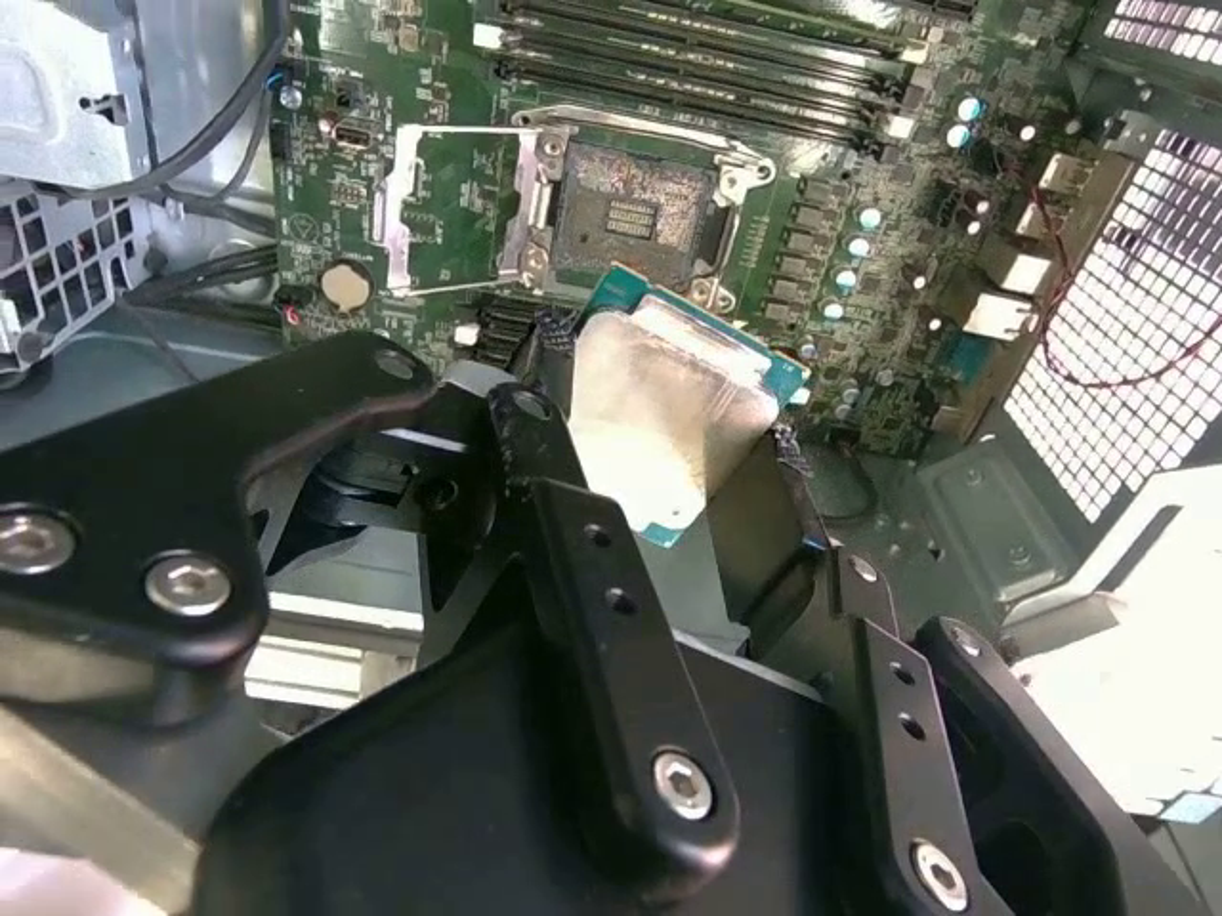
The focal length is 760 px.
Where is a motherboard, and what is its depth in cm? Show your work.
Location: (808, 166)
Edges: (281, 229), (1047, 229)
Span in the image = 1047 - 281 = 766 px
Real span ≈ 30.4 cm
Distance from the camera = focal length · real span / span in the image = 760 · 30.4 / 766 = 30.2 cm
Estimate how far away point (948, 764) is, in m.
0.08
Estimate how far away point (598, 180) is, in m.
0.29
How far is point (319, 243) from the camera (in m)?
0.32
